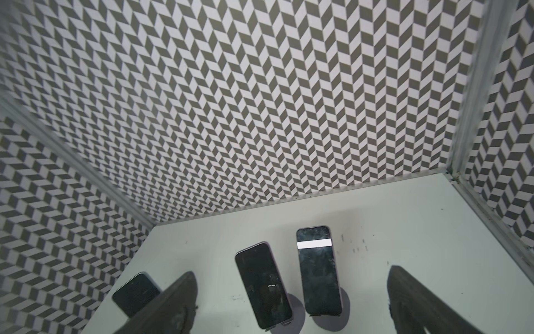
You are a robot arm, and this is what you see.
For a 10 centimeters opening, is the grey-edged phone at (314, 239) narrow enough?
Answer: Yes.
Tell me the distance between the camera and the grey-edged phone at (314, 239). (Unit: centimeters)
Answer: That's 35.7 centimeters.
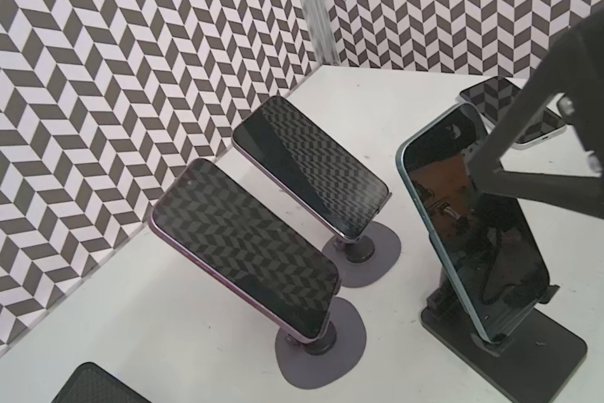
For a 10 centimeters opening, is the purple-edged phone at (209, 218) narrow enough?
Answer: Yes.
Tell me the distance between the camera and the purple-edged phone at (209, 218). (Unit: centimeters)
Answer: That's 30.5 centimeters.
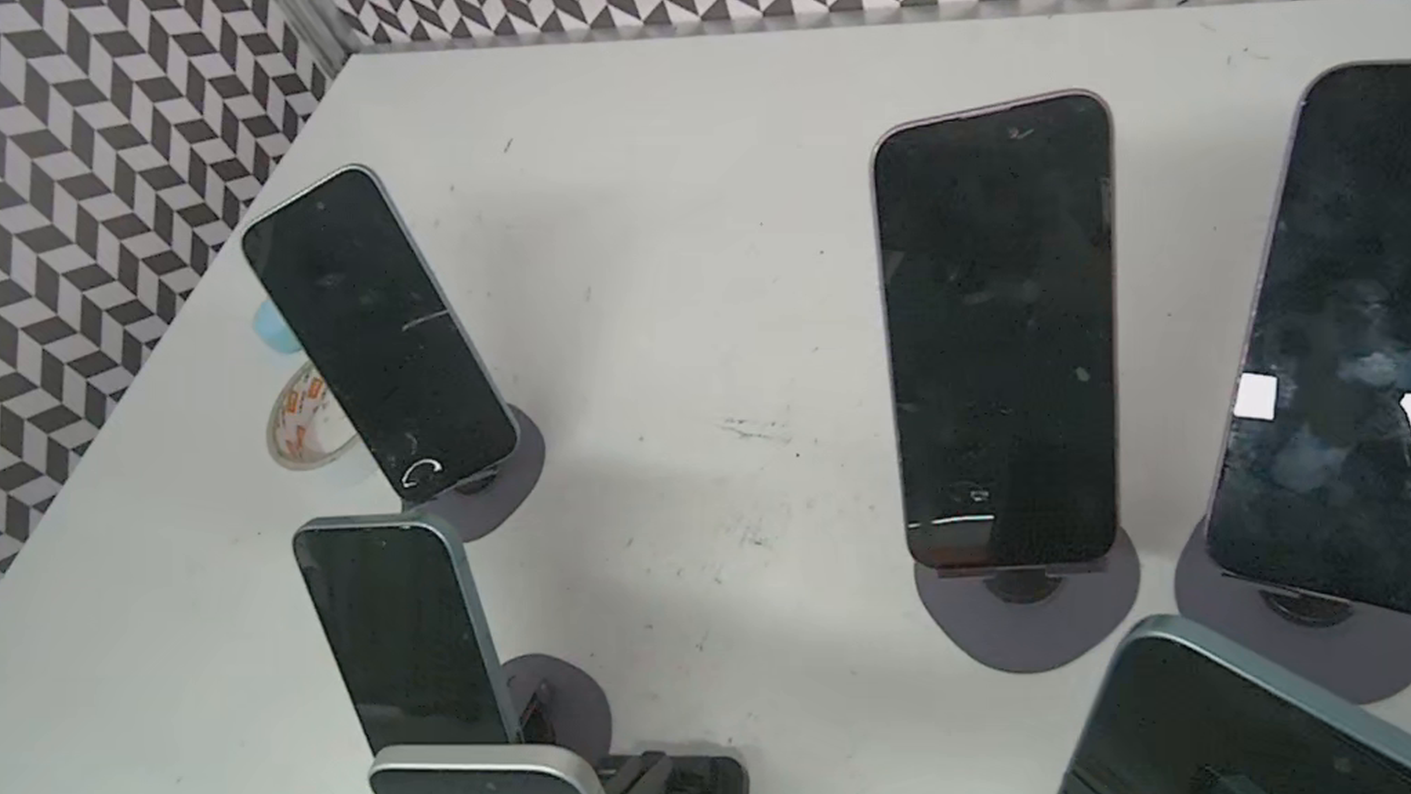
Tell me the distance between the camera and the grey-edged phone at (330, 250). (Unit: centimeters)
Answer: That's 41.7 centimeters.
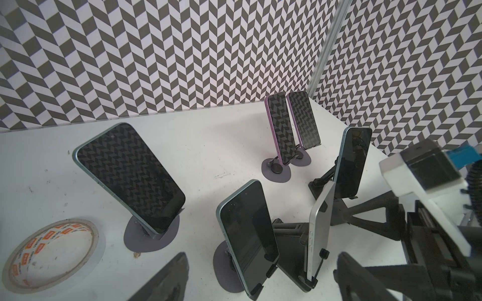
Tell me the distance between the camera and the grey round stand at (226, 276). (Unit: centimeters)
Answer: That's 27.2 centimeters.
